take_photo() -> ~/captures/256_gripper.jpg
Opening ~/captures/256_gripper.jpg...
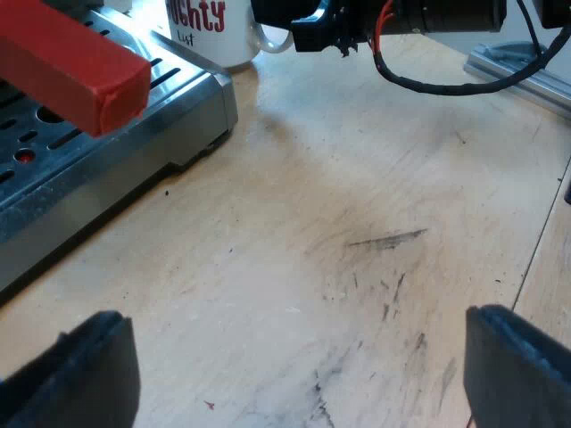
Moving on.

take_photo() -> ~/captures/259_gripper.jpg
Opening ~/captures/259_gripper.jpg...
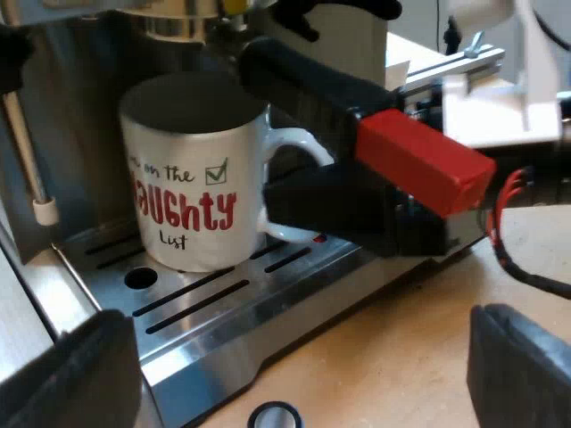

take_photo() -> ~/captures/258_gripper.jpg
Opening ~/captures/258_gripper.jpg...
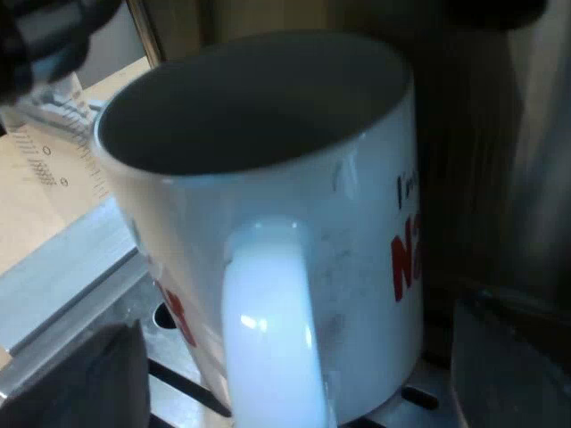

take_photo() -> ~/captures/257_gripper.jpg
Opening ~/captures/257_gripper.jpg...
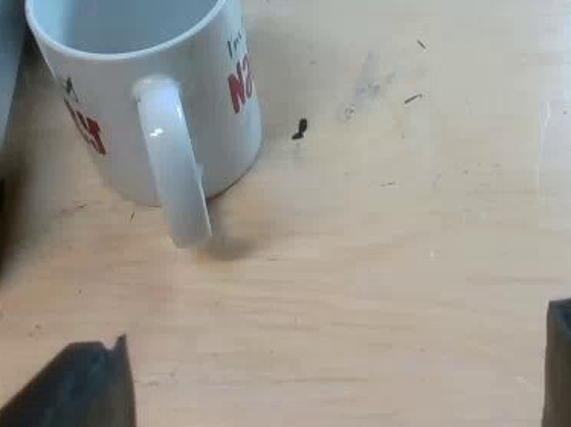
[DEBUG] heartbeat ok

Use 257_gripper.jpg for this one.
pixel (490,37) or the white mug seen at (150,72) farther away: pixel (490,37)
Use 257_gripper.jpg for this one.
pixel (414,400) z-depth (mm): 357
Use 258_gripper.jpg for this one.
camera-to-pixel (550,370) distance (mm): 82
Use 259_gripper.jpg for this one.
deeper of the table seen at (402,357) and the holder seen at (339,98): table
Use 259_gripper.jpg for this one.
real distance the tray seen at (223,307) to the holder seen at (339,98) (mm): 149
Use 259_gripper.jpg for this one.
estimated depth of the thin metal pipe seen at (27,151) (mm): 292
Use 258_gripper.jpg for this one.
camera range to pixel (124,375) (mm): 94
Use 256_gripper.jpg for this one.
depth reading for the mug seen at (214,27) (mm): 433
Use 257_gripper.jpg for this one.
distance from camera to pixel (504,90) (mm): 444
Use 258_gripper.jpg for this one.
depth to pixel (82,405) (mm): 79
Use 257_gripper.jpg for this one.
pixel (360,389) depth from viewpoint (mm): 362
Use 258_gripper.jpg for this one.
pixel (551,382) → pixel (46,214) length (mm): 377
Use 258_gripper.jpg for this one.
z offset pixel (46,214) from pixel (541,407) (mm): 307
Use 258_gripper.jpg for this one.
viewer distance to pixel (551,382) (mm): 81
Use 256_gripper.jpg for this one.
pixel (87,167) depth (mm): 303
